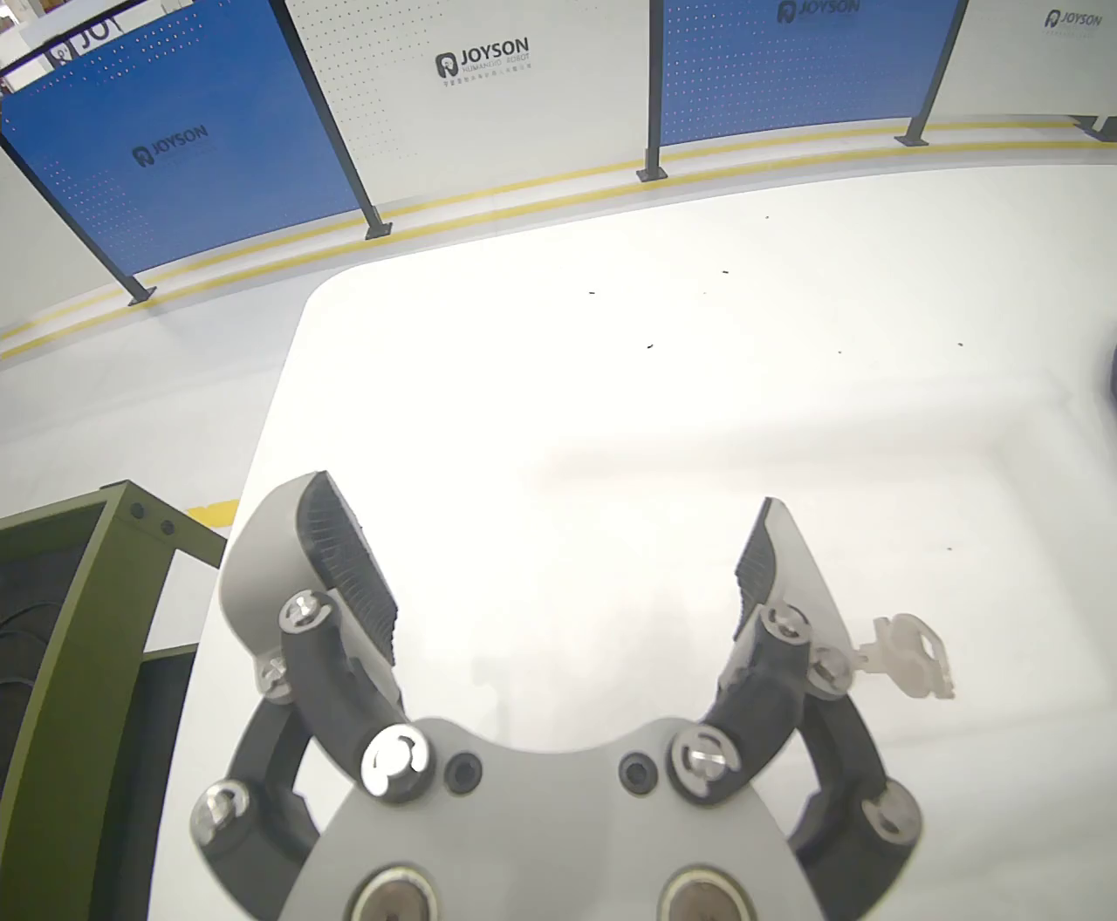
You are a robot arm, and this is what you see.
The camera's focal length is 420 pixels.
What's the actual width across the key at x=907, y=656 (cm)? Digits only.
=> 2.8
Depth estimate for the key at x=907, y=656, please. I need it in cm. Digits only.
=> 14.6
